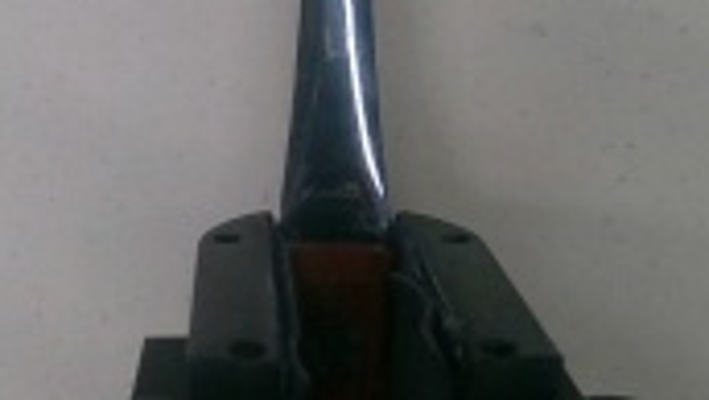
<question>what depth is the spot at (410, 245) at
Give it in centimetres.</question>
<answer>~9.1 cm</answer>
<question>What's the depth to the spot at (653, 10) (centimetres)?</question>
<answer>~11.0 cm</answer>
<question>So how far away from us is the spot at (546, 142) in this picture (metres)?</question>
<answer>~0.114 m</answer>
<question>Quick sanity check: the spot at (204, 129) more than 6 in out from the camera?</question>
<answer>No</answer>
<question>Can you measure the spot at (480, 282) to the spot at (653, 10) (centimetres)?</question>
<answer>~4.6 cm</answer>
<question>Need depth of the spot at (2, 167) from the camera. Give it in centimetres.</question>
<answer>~12.4 cm</answer>
